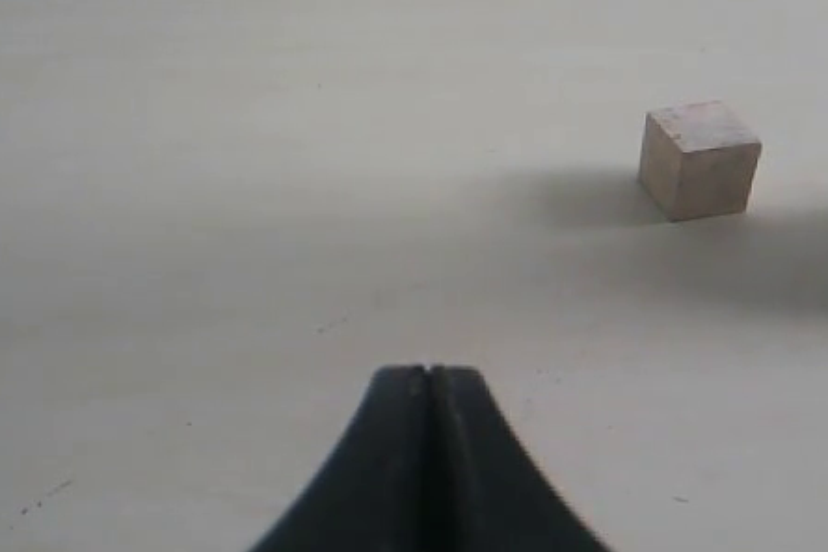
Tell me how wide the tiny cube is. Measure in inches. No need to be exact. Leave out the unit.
2
